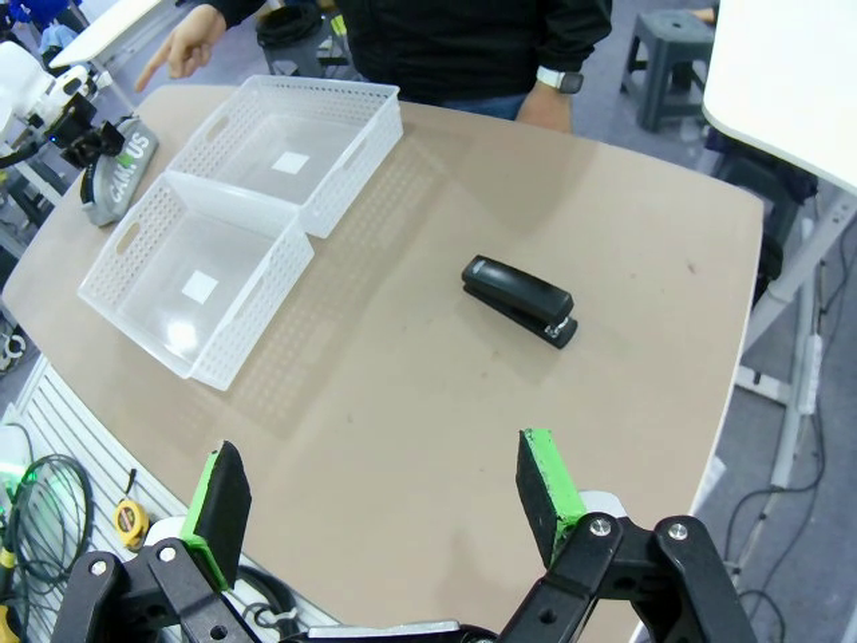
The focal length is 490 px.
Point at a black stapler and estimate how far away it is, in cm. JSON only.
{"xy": [528, 300], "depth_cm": 42.1}
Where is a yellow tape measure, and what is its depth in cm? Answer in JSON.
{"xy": [129, 519], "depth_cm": 57.3}
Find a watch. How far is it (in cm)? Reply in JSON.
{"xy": [564, 81], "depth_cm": 57.2}
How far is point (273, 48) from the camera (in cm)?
166.1
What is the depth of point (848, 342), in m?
1.18
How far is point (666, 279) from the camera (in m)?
0.46
